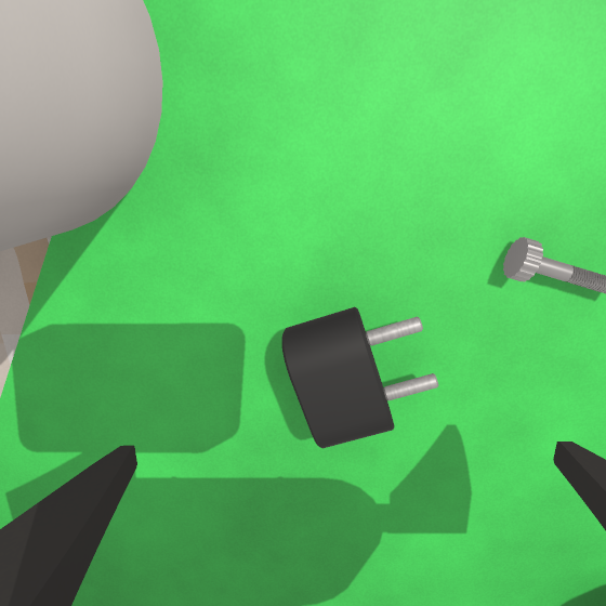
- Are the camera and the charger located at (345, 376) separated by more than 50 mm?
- Yes.
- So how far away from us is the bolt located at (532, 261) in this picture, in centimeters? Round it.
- 12 cm.
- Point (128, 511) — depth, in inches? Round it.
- Approximately 7 in.
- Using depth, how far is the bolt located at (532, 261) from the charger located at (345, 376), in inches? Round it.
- About 2 in apart.
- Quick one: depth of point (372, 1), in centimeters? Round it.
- Roughly 11 cm.
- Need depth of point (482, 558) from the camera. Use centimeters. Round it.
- It's about 17 cm away.
